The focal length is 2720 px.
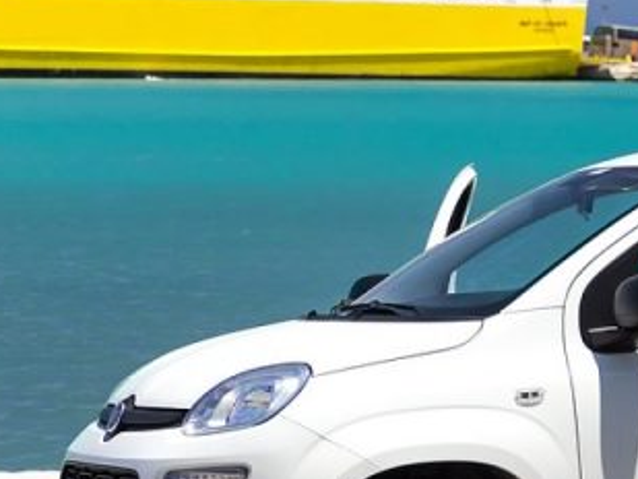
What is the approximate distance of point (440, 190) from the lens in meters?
51.1

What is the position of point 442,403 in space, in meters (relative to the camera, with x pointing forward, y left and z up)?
(6.77, -0.31, -0.41)

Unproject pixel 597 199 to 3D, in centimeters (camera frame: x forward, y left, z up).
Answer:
(752, -77, 11)

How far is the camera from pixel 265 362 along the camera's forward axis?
6.87 m

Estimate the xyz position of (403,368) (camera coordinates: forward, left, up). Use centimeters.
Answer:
(680, -21, -32)

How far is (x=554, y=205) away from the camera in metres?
7.61

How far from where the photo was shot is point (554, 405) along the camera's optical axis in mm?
6861

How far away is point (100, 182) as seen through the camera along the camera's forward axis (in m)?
52.2

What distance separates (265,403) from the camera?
678cm

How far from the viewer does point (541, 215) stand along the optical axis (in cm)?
758

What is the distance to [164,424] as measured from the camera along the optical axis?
6903 mm

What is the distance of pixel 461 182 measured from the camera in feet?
29.3
